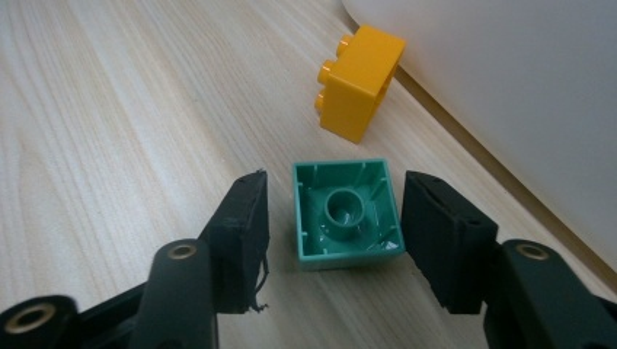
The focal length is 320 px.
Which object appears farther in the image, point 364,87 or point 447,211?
point 364,87

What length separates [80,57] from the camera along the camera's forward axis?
14.7 centimetres

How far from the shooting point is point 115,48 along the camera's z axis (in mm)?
151

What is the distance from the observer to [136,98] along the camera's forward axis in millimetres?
139

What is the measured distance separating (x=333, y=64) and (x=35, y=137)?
0.123m

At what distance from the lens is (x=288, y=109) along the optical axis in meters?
0.141

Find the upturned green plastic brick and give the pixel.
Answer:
(347, 214)

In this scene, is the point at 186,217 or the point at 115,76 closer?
the point at 186,217

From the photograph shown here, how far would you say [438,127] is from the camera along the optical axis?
14.1 centimetres

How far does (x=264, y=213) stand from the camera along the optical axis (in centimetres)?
8.6

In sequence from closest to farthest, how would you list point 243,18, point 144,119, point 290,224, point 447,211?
1. point 447,211
2. point 290,224
3. point 144,119
4. point 243,18

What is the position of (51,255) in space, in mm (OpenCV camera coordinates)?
(-88, 28, 108)

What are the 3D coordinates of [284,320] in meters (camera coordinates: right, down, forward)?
(-0.008, 0.048, 0.103)

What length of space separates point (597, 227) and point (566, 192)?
1.4 centimetres

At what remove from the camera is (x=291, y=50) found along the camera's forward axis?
15.7cm

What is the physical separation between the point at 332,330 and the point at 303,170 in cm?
5.4

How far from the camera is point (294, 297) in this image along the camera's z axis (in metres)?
0.107

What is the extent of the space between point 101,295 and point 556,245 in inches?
6.49
